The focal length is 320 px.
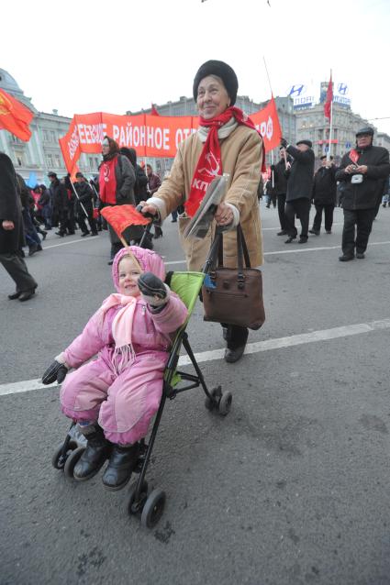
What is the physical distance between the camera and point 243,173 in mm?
2016

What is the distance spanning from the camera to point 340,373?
7.90 ft

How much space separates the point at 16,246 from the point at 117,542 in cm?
381

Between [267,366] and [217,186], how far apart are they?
1607mm

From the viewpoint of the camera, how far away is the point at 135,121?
912 cm

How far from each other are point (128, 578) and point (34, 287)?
12.8ft

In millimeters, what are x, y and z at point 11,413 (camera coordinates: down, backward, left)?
(824, -2148, 1244)

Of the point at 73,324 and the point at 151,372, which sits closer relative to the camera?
the point at 151,372

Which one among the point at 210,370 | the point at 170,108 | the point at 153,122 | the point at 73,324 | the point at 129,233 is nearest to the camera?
the point at 129,233

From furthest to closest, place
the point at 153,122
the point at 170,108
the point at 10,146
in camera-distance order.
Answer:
the point at 170,108
the point at 10,146
the point at 153,122

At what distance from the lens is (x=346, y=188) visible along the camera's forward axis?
17.2ft

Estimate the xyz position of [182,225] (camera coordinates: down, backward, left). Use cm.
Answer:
(-50, -235, 10)

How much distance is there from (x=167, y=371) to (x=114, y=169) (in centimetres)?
467

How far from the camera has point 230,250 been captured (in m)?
2.27

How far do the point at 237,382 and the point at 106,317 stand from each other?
1157mm

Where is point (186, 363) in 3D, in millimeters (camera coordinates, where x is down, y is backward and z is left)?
(598, -2668, 69)

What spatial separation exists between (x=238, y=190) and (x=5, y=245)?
3423 millimetres

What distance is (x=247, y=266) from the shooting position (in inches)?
88.0

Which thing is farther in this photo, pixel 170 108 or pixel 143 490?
pixel 170 108

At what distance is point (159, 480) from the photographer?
5.38ft

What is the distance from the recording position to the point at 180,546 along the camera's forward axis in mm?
1323

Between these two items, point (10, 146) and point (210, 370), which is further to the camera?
point (10, 146)

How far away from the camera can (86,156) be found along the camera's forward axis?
53.0 metres
